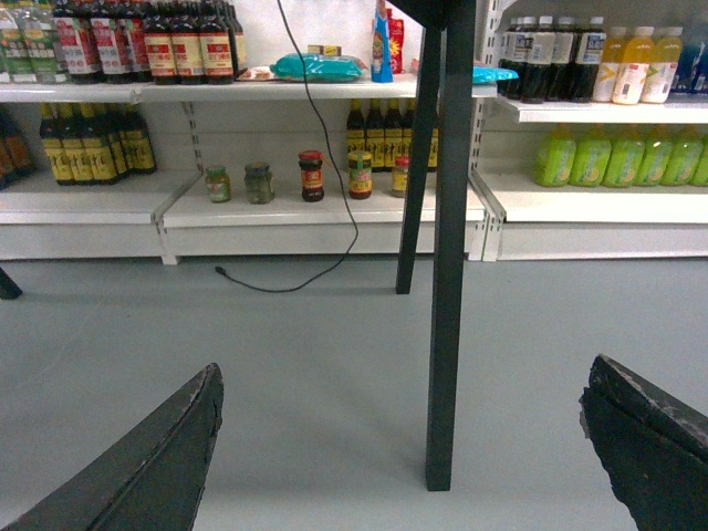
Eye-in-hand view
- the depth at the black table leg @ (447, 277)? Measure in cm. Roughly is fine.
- 61 cm
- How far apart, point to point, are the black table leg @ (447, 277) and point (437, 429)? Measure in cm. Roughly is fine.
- 24 cm
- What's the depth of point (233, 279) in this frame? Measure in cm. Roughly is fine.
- 126 cm
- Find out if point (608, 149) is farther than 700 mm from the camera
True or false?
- true
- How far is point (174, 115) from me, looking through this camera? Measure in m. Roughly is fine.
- 1.48 m
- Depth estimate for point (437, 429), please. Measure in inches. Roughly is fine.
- 26 in
